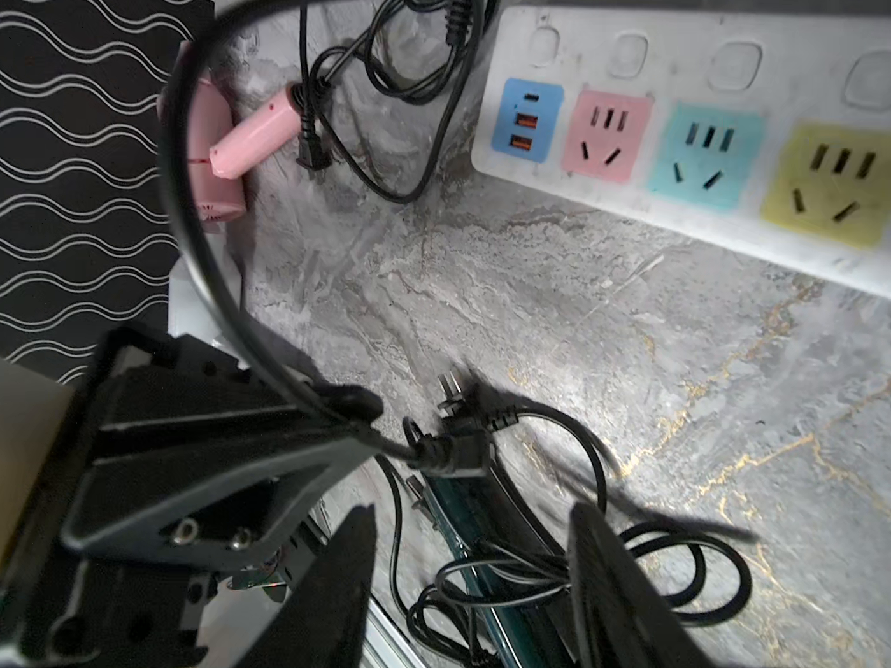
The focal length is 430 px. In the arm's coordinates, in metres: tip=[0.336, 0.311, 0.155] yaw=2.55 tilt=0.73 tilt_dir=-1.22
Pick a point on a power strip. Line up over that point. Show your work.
Power strip: pixel (784, 137)
Going straight down, the gripper lands at: (497, 535)
Offset right in the image ~ 0.047 m
Offset up in the image ~ 0.098 m
Image right, in the arm's axes = (cos(yaw), sin(yaw)) = (cos(2.55), sin(2.55)) = (-0.830, 0.558)
Image up, in the arm's axes = (-sin(yaw), cos(yaw)) = (-0.558, -0.830)
Move = offset right * image right + offset up * image up = 0.047 * (-0.830, 0.558) + 0.098 * (-0.558, -0.830) = (-0.094, -0.055) m
Target = tip + move = (0.336, 0.311) + (-0.094, -0.055) = (0.242, 0.256) m
Distance to move = sqrt((-0.094)**2 + (-0.055)**2) = 0.109 m
Lined up before the move (within 0.02 m)? 0.109 >= 0.02, so no
